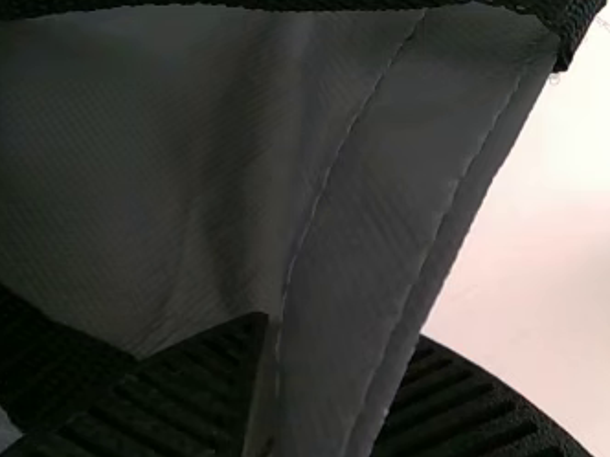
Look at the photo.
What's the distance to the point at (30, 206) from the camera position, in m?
About 0.211m.
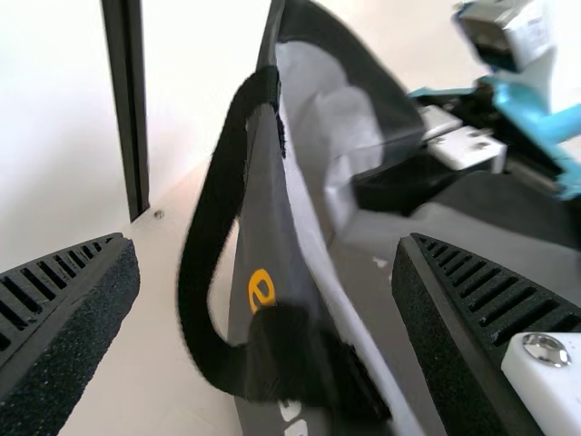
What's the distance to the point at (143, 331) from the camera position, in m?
About 0.419m.
